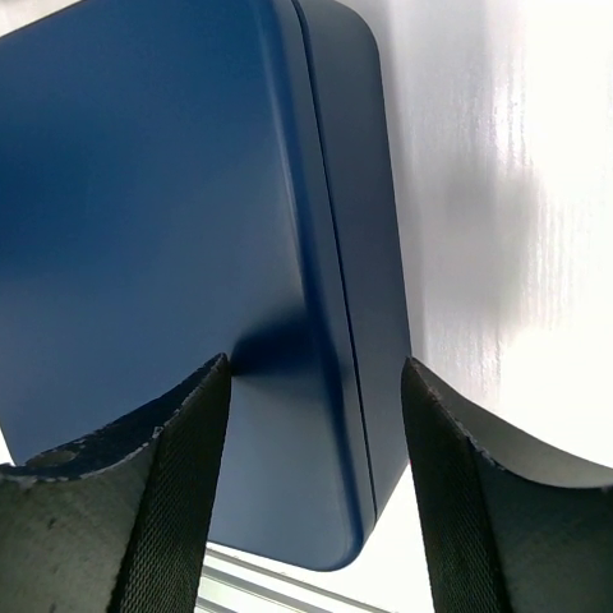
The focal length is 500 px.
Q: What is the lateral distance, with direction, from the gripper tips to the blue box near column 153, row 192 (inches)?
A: left: 1.8 inches
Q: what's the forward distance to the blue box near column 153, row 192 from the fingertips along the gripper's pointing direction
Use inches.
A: 1.3 inches
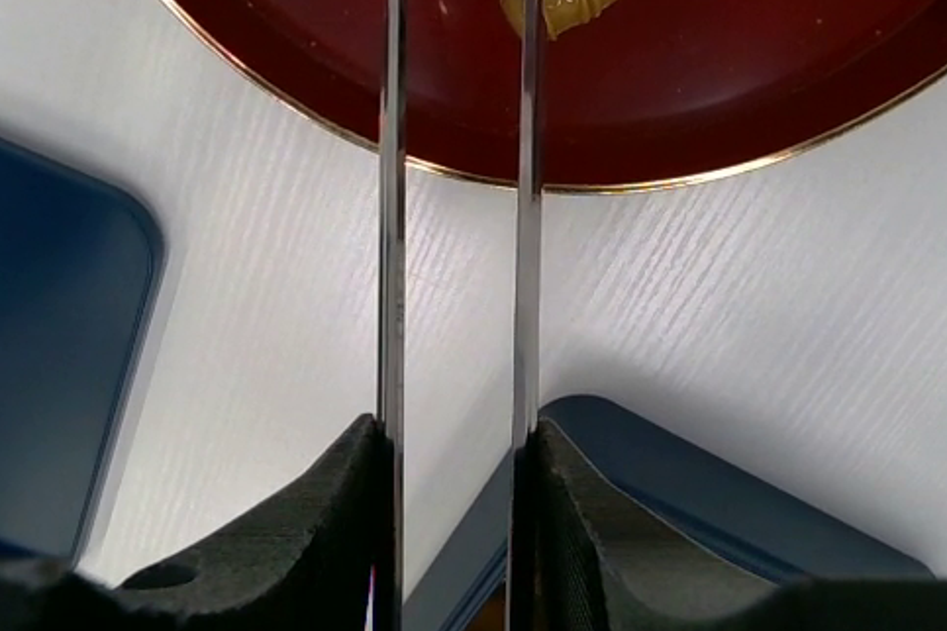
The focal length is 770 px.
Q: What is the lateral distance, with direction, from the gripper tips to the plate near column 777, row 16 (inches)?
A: right: 3.5 inches
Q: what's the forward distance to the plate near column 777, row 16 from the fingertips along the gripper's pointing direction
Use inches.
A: 4.9 inches
